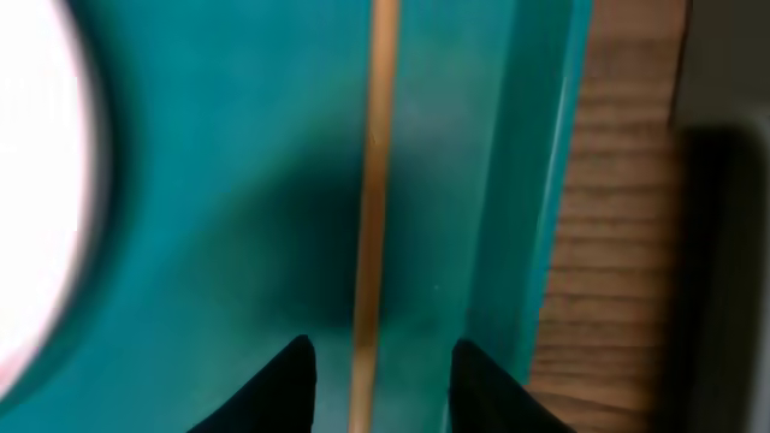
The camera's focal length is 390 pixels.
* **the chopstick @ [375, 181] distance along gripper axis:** 3.6 cm
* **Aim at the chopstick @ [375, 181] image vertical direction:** up
